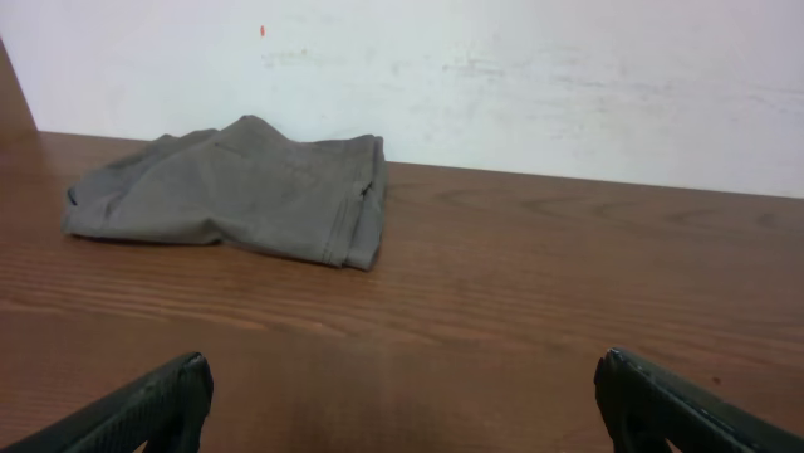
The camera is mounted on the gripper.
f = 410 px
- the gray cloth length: 32.3 centimetres
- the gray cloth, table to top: 6.1 centimetres
